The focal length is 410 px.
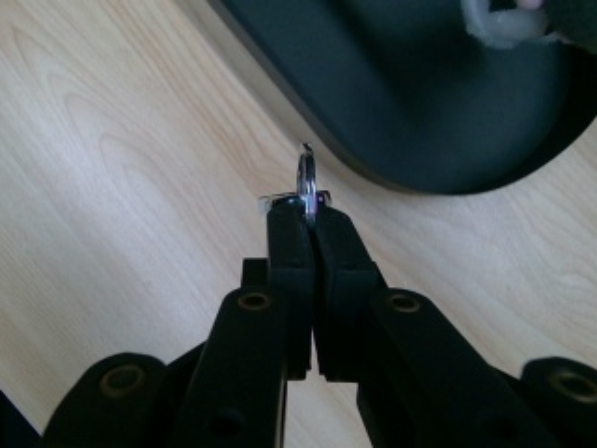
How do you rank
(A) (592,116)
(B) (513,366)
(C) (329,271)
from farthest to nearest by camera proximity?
1. (B) (513,366)
2. (A) (592,116)
3. (C) (329,271)

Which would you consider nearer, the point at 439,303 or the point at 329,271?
the point at 329,271

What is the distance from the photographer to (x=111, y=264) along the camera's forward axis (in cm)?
21.8

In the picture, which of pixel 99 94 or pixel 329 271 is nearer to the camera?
pixel 329 271

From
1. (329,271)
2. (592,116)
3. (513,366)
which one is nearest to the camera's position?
(329,271)

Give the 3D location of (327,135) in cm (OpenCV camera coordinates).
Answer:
(1.4, -4.4, 20.1)

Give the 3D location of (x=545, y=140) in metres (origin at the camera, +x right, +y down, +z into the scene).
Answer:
(0.133, -0.045, 0.226)

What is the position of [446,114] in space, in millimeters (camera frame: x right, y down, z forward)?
(80, -60, 227)

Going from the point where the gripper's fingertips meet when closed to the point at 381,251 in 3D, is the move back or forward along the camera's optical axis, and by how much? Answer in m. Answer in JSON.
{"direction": "forward", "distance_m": 0.115}

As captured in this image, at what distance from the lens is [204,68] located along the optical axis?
0.218 meters

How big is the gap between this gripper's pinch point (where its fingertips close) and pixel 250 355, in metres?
0.055

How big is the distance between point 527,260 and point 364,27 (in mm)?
157

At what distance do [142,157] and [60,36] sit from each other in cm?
8.0

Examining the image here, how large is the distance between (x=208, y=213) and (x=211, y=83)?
0.071m

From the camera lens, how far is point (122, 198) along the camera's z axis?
0.218 meters

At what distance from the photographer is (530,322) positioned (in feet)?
0.770

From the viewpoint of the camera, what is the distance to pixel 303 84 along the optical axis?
0.726ft

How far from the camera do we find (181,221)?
0.220 metres

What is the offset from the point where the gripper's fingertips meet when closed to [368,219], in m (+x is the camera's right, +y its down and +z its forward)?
(0.037, -0.009, 0.114)

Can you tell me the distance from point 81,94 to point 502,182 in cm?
23.3

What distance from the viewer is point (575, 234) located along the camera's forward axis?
23.5 cm

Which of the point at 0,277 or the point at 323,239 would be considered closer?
the point at 323,239

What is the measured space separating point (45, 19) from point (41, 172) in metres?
0.084

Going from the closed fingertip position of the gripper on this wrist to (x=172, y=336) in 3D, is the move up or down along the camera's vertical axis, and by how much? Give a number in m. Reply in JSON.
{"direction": "down", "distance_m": 0.057}

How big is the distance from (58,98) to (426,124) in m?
0.202

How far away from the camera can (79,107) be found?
0.214 m

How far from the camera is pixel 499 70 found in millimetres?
227
